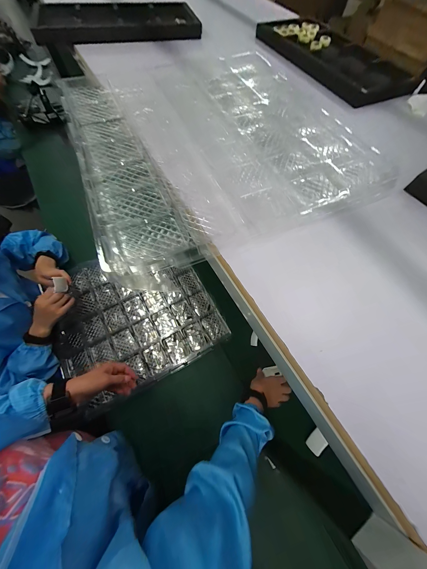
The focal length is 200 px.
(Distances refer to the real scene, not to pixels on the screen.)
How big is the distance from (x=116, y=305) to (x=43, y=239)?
350mm

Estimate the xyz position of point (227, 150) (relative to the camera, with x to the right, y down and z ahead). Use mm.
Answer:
(27, -253, 383)

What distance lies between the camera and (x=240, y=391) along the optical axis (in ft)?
2.336

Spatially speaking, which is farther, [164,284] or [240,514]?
[164,284]

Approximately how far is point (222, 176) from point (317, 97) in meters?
0.391

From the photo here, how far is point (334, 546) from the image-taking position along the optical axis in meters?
0.510

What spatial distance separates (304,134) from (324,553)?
990 mm

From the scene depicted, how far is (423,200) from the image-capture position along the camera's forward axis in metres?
0.367

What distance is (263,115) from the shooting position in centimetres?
44.9

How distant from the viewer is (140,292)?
2.429 feet

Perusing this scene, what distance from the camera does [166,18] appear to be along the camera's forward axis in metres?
0.665

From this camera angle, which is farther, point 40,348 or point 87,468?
point 40,348

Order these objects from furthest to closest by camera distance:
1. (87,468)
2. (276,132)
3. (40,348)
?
(40,348)
(276,132)
(87,468)

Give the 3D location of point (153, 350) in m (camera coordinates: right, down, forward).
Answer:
(-0.192, 0.213, 0.656)

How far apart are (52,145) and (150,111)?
1132mm

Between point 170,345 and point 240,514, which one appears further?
point 170,345

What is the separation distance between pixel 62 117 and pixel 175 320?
1.441 m

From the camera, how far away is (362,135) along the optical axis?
1.427 ft

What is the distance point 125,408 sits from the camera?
66.2 centimetres

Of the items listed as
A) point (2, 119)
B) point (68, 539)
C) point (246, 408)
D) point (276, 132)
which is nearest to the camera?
point (68, 539)

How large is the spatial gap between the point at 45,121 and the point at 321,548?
2090 millimetres

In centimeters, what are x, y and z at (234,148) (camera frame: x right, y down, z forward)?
(4.0, -25.7, 38.5)

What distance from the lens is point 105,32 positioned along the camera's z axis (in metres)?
0.575
